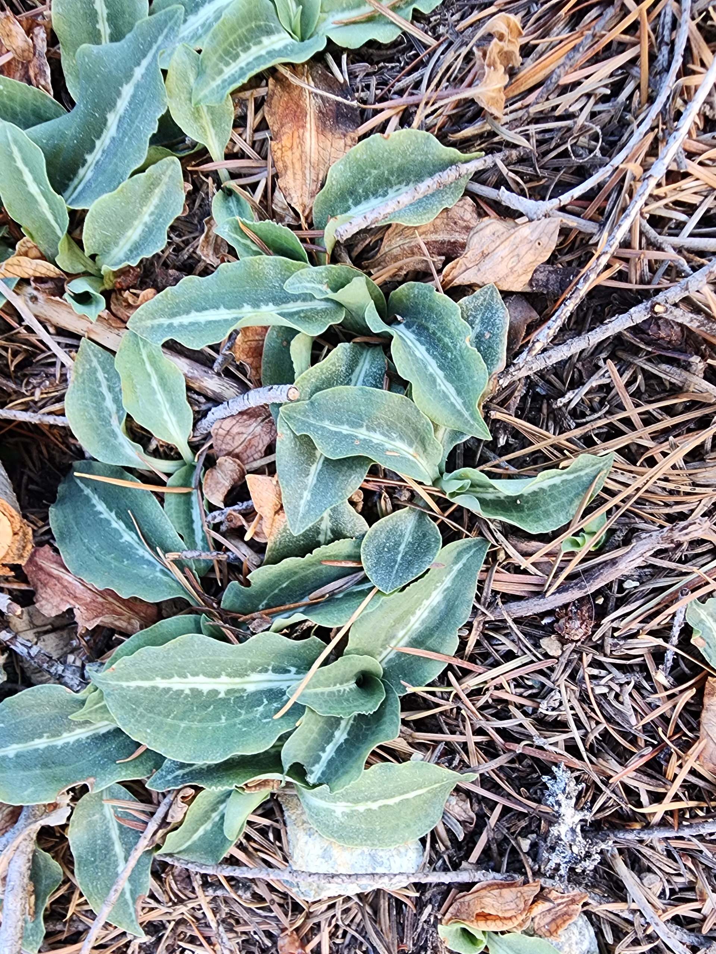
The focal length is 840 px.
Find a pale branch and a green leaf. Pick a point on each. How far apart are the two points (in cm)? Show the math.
Pale branch: at (605, 569), depth ≈ 20.1 cm
Green leaf: at (207, 694), depth ≈ 19.8 cm
Gap across the image ≈ 9.8 cm
Depth gap = 20.1 - 19.8 = 0.3 cm
Distance = √(gap across the image² + depth gap²) = √(9.8² + 0.3²) = 9.8 cm
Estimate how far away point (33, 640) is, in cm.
21.6
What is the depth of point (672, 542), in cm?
19.9
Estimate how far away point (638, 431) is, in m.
0.197
